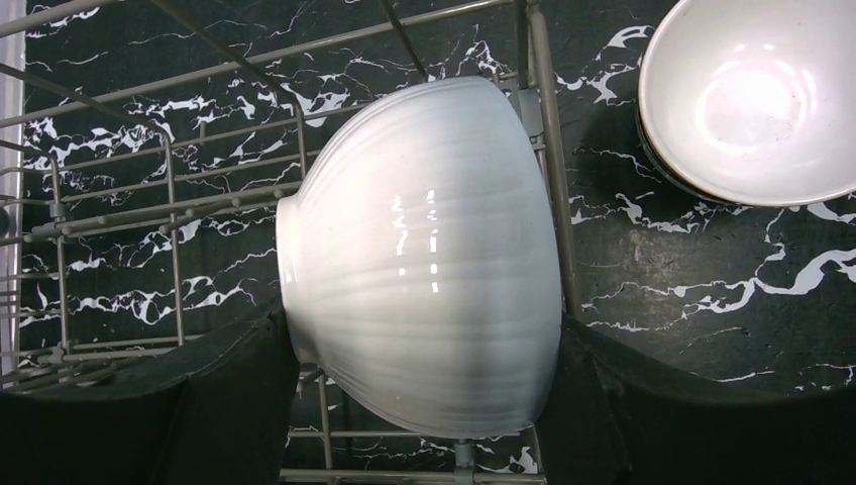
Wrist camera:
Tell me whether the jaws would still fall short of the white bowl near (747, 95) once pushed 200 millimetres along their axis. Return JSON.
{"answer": false}
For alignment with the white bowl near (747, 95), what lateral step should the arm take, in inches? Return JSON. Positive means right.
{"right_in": 6.7}
